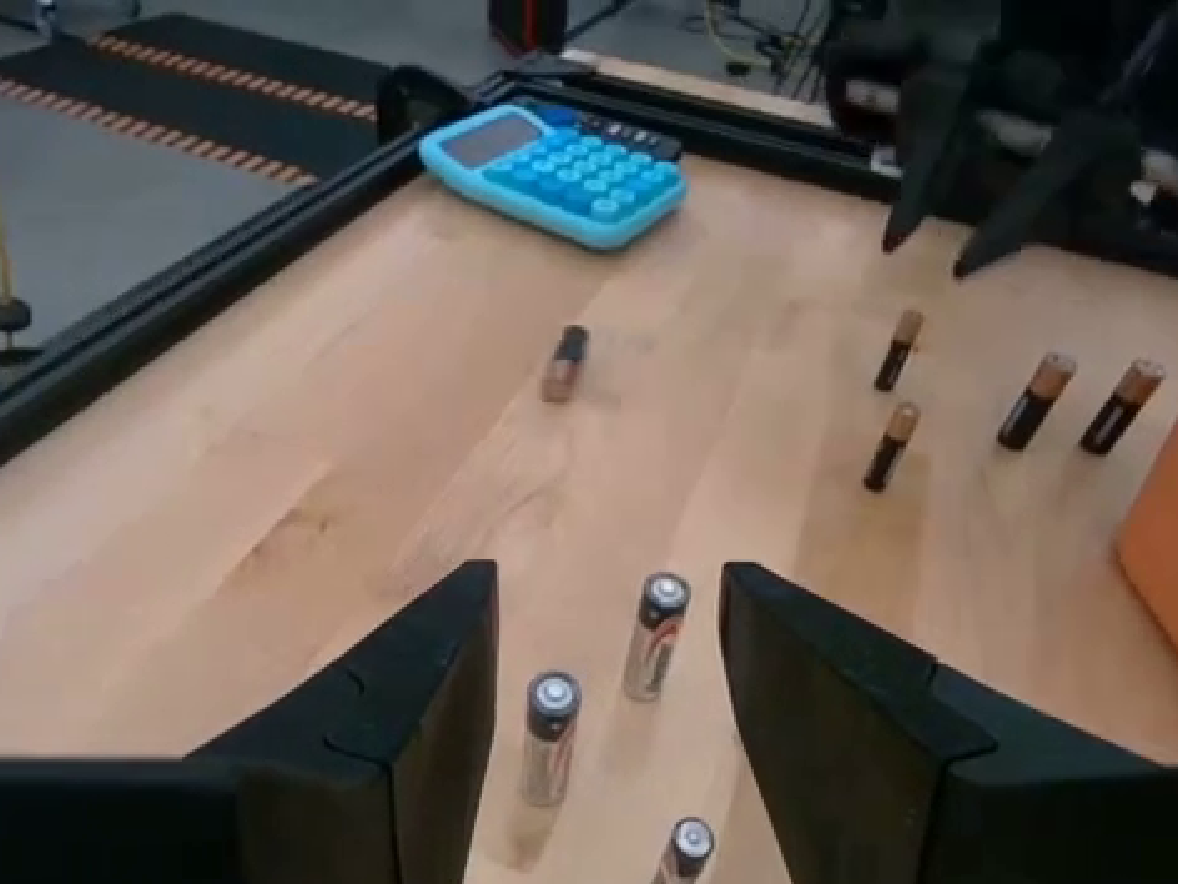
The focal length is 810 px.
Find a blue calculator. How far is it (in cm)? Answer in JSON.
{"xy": [577, 173], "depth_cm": 51.1}
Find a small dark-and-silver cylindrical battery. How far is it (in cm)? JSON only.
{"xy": [1054, 373], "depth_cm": 36.2}
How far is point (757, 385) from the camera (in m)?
0.408
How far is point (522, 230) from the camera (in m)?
0.505
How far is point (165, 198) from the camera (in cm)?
221.8
